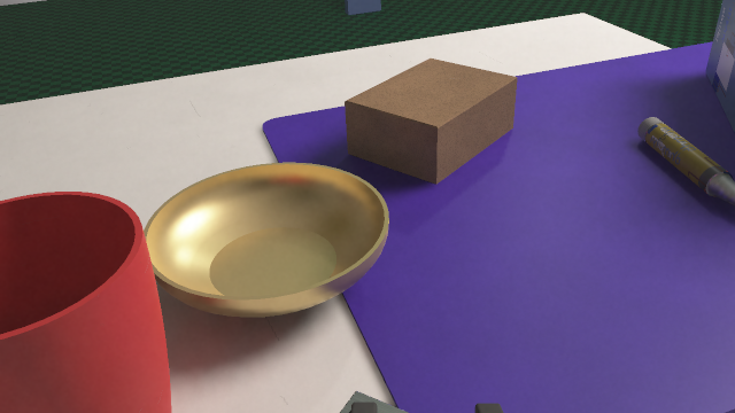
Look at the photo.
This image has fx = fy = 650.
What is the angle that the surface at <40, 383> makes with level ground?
88 deg

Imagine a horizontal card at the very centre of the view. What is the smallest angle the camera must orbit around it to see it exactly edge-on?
32 deg

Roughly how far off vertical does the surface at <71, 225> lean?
2 deg

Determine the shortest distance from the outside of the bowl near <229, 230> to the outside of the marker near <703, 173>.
185 mm

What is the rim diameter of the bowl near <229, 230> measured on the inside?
113 mm

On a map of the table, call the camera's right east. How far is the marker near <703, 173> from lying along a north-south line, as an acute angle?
8 deg

